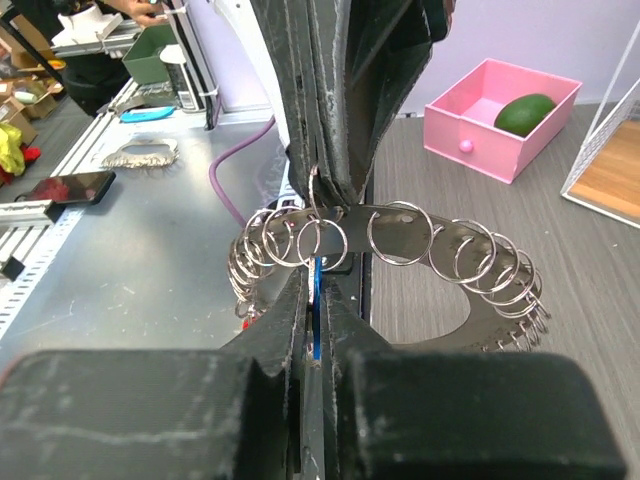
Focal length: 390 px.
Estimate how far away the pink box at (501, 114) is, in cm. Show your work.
Real span ≈ 16.8 cm
Edges: (446, 92), (553, 136)
Span in pixels = √((553 − 446)² + (136 − 92)²) = 116 px
Distance from the camera = focal length × real span / span in pixels = 390 × 16.8 / 116 = 56.5 cm
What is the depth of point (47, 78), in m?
2.86
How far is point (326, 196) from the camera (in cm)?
12.9
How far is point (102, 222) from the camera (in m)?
0.62
